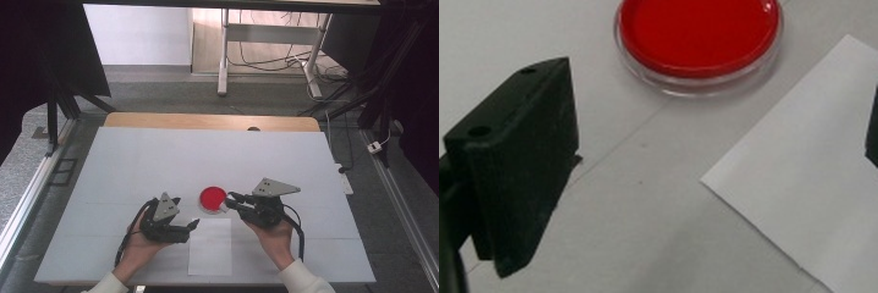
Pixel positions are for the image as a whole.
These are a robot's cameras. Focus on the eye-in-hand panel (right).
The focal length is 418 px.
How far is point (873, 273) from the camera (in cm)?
14.3
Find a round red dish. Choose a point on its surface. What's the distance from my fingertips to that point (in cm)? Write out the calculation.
Where the fingertips would meet: at (714, 106), depth ≈ 10.8 cm
Round red dish: at (700, 25), depth ≈ 19.5 cm
Forward = object depth - fingertip depth = 19.5 - 10.8 = 8.7 cm
Right of the fingertips ≈ -0.3 cm
Down from the fingertips ≈ -4.2 cm
Straight-line distance = √(forward² + right² + down²) = √(8.7² + (-0.3)² + (-4.2)²) = 9.7 cm
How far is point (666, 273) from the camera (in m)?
0.146
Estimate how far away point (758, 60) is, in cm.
18.3
